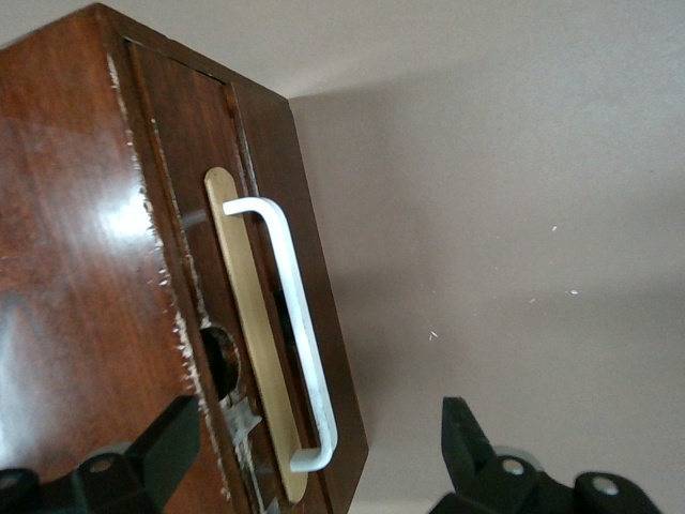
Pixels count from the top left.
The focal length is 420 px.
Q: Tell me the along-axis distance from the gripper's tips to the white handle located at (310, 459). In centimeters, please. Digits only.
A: 7.6
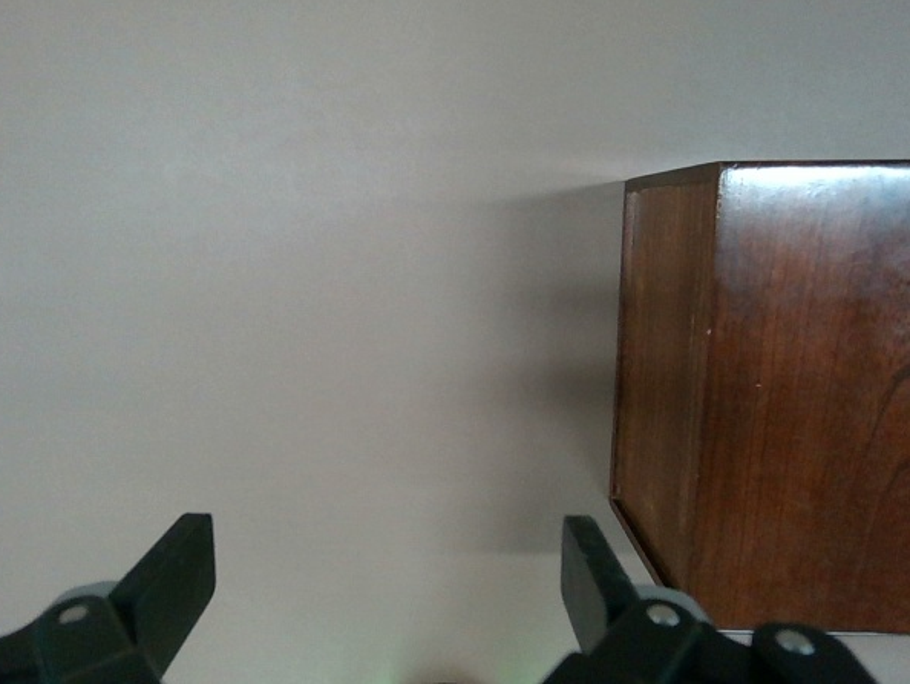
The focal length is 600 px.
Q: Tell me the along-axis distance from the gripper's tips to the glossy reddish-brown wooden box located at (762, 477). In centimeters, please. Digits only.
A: 24.8
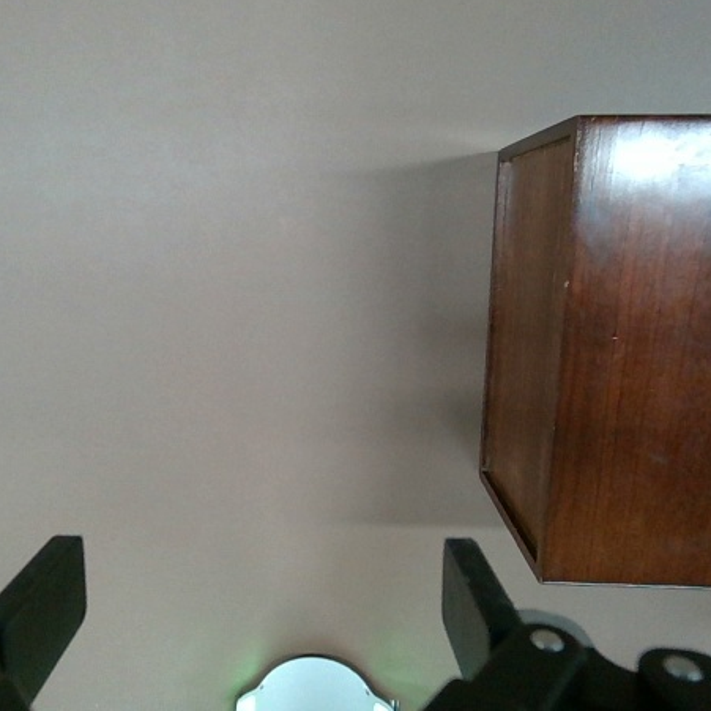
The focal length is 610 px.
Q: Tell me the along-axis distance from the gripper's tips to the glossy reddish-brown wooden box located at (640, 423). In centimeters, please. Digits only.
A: 27.1
